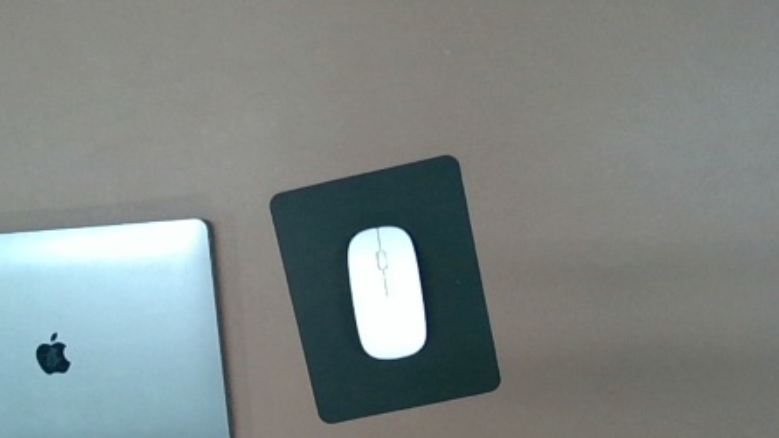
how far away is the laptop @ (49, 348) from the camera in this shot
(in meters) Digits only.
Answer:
0.599
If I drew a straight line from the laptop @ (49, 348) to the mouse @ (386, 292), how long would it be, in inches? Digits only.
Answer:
11.9
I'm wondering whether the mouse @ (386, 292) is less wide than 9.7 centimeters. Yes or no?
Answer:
yes
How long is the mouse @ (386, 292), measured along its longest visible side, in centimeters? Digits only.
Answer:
11.1
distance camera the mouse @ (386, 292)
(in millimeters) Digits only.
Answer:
563
